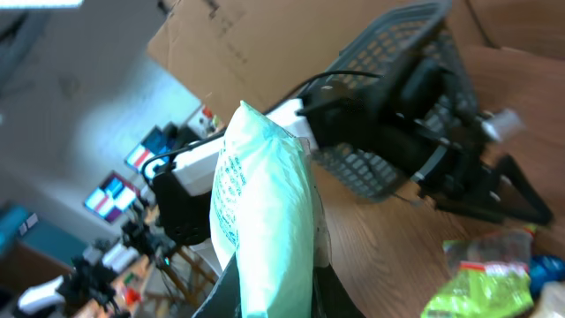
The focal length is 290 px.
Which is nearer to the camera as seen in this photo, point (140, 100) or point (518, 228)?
point (518, 228)

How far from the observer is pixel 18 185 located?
440.7 cm

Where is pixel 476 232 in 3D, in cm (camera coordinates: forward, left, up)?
(49.4, -34.1, -13.1)

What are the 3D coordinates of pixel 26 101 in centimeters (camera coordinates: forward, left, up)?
(400.3, 358.2, 79.2)

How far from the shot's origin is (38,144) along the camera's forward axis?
4.234 m

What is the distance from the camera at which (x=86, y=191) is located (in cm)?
458.2

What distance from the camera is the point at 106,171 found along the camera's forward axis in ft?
14.815

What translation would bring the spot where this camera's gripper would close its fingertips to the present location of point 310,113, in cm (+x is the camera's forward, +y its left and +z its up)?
(22.1, -3.3, 8.3)

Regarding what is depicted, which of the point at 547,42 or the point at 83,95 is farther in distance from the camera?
the point at 83,95

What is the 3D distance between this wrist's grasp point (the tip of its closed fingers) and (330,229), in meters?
0.711

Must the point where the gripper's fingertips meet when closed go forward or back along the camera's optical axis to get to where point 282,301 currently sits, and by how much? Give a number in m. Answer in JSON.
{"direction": "back", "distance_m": 0.028}

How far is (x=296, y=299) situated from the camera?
6.9cm

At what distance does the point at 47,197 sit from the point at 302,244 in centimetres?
584.1

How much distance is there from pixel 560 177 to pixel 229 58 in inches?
32.27

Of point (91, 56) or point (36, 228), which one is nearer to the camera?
point (91, 56)

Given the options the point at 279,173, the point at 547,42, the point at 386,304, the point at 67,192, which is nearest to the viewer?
the point at 279,173

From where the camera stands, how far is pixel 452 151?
0.321 m

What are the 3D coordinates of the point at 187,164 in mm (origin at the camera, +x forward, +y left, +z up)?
(360, 116, -9)

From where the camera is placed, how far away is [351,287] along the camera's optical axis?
1.971ft

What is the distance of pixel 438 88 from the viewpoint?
0.997 ft

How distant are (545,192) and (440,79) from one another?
13.32 inches

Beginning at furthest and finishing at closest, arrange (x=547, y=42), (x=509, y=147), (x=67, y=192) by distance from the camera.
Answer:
(x=67, y=192) → (x=547, y=42) → (x=509, y=147)

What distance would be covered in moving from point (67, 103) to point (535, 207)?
511.1 centimetres

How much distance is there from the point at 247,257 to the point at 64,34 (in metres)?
4.957

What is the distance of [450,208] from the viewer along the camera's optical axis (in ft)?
1.213

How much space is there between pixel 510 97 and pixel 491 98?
4.3 cm

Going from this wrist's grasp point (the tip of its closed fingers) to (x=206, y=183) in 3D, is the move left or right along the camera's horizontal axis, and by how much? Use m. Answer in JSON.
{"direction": "left", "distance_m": 0.095}
